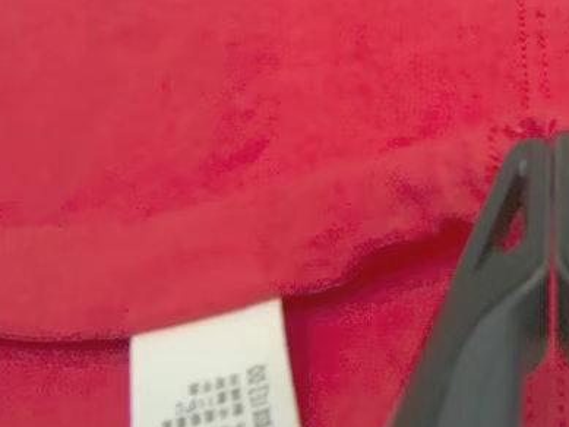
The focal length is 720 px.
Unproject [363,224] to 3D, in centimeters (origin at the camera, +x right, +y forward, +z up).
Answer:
(1.3, 13.0, -0.2)

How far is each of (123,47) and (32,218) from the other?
0.043m

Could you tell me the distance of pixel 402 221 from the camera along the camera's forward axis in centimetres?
12.7

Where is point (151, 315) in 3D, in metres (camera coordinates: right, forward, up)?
(-0.021, 0.138, -0.016)

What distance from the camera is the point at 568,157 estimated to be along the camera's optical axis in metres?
0.088

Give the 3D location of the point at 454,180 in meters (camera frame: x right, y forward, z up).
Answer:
(0.029, 0.125, 0.005)

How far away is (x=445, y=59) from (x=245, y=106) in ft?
0.144

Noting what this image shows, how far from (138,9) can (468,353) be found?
0.139 m

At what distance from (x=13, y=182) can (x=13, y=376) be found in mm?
41

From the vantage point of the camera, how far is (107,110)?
0.171 metres

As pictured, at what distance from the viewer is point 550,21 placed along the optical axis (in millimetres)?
156

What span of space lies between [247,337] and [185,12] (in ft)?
0.272

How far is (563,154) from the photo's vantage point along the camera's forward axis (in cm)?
8.9

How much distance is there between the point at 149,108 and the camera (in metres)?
0.168

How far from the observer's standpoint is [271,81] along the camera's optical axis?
16.5 centimetres

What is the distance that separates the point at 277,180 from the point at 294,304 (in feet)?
0.079

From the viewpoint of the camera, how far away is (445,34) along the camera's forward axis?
0.526 feet

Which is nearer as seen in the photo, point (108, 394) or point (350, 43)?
point (108, 394)

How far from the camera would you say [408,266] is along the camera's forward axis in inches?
5.19
